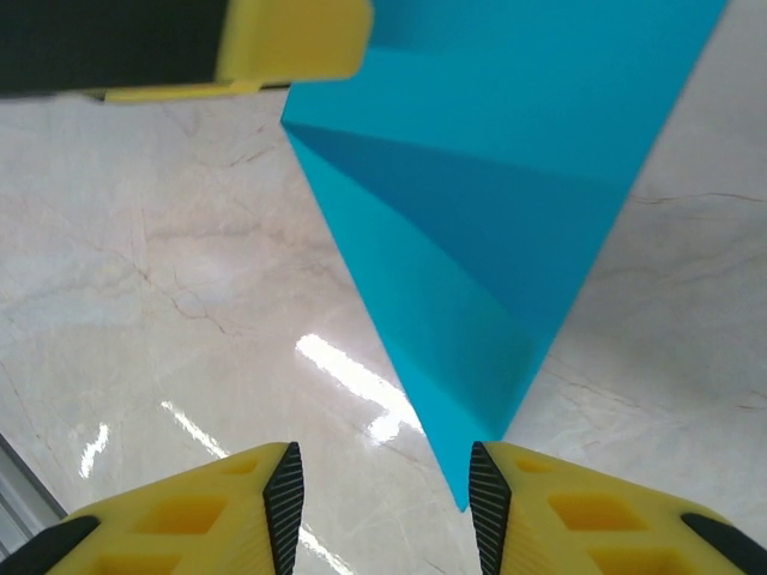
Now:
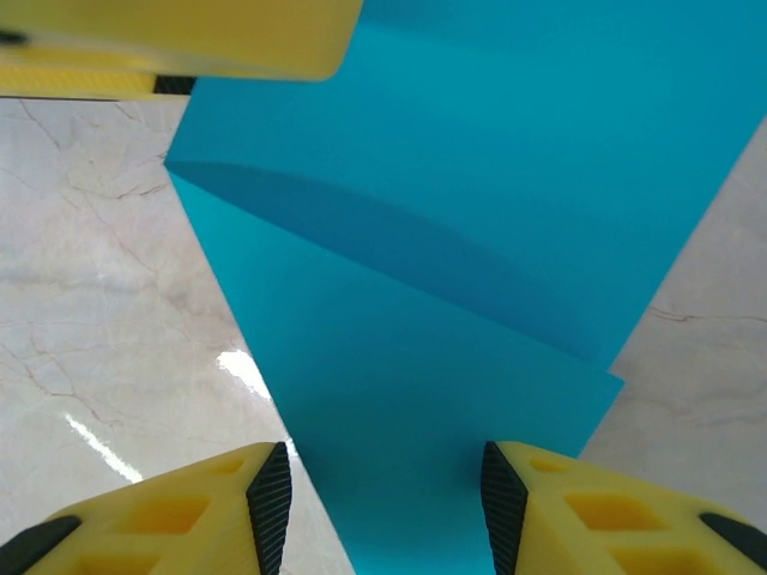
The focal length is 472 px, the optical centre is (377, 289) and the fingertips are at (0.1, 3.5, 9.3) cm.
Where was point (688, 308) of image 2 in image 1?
[662, 192]
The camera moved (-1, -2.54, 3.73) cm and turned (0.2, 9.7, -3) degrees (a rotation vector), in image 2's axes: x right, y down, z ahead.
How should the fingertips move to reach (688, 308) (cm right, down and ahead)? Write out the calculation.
Match in image 1: (662, 192)
Lens distortion: small
Without the rotation = (662, 192) rotated by (-0.2, -9.7, 3) degrees = (566, 213)
Shift in x = 566 - 688 = -122 px
Pixels from centre = 566 - 377 = 189 px
Depth = (focal length * move right - pixels from centre * move ahead) / shift = (472 * (-1) - 189 * 3.73) / (-122) = (-472 - 704.97) / (-122) = -1176.97 / (-122) = 9.6 cm
Right of the camera = (x - centre x) * depth / focal length = (688 - 377) * 9.6 / 472 = 6.3 cm
Down from the camera = (y - centre y) * depth / focal length = (308 - 289) * 9.6 / 472 = 0.4 cm
Offset = (right, down, depth) - fingertips = (6.3, 0.4, 9.6) - (0.1, 3.5, 9.3) = (6.2, -3.1, 0.3) cm
Is that point where the fingertips would close? no
